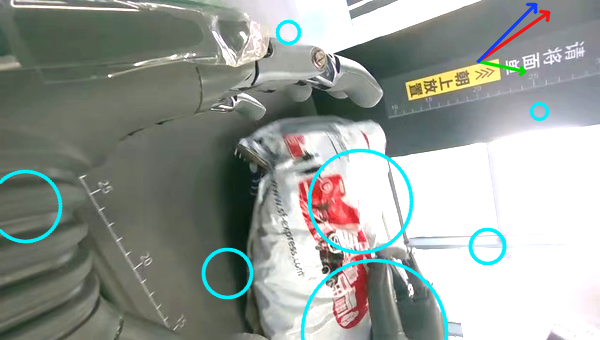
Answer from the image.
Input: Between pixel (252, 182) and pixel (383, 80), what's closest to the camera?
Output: Pixel (252, 182).
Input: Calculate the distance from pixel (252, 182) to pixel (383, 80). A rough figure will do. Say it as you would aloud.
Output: Eight inches.
